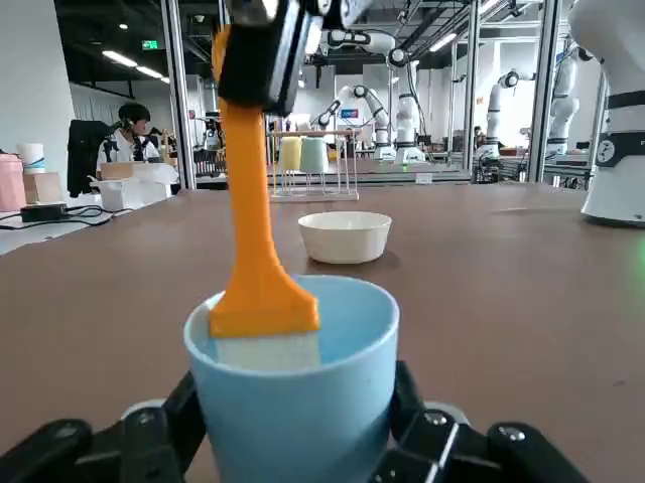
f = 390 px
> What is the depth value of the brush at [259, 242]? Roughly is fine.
12 cm
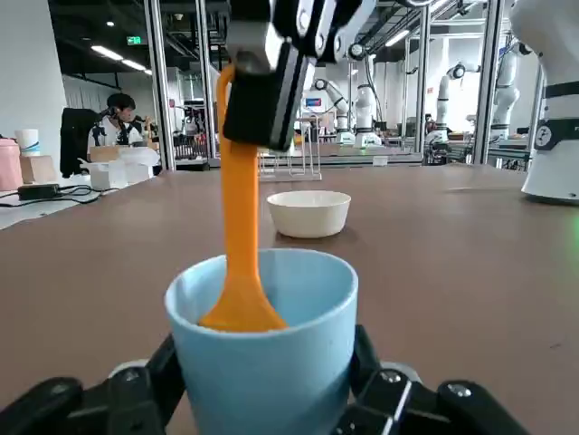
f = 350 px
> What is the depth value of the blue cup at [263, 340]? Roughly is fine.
10 cm
